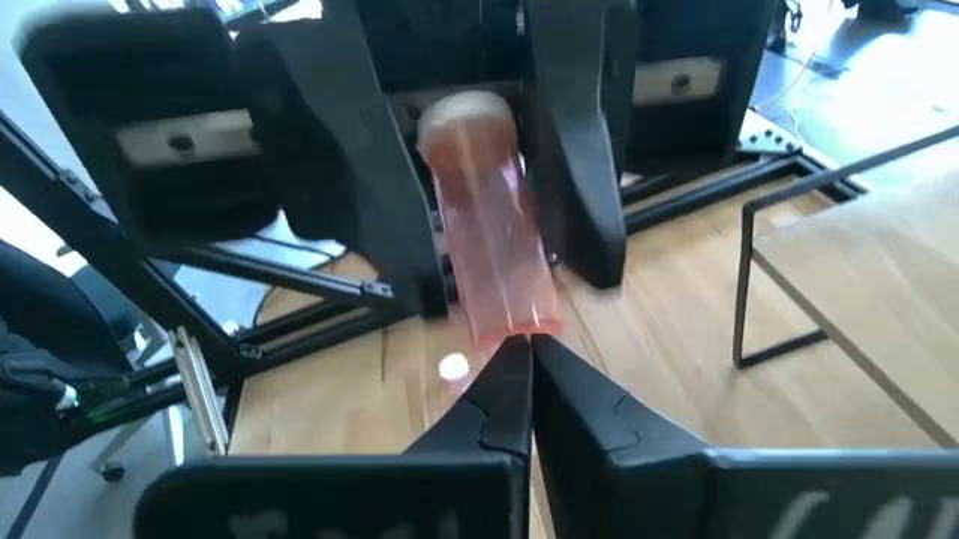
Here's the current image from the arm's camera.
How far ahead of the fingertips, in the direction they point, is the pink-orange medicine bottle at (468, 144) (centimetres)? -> 2.8
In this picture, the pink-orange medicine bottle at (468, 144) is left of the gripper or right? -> left
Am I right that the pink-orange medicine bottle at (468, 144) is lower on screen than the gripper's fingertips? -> no
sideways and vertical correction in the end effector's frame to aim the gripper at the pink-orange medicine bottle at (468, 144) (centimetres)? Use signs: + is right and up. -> -1.6, 4.2
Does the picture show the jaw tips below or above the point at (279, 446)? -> above
